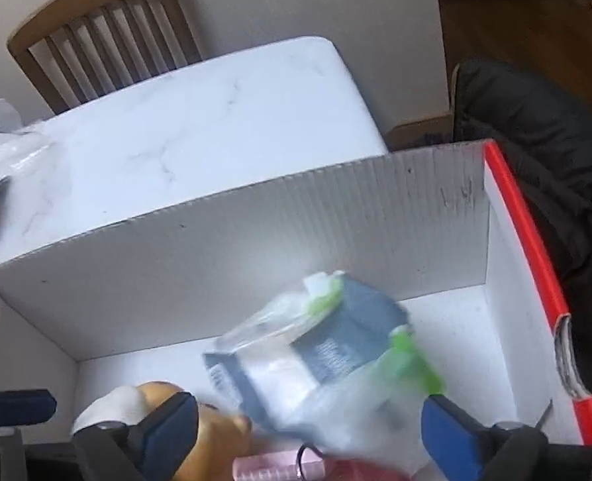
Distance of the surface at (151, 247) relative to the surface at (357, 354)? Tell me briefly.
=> Taking depth into account, the surface at (357, 354) and the surface at (151, 247) are 11.4 centimeters apart.
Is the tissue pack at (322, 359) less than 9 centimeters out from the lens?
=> No.
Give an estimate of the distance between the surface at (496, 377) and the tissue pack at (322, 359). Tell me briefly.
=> As the crow flies, the surface at (496, 377) to the tissue pack at (322, 359) is 9.9 centimeters.
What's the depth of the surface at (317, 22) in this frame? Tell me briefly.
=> The distance from the camera to the surface at (317, 22) is 116.4 centimeters.
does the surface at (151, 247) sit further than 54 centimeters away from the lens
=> No.
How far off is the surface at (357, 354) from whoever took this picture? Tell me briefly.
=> In this image, the depth of the surface at (357, 354) is roughly 19.0 centimeters.
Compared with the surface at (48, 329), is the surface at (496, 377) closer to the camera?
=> Yes.
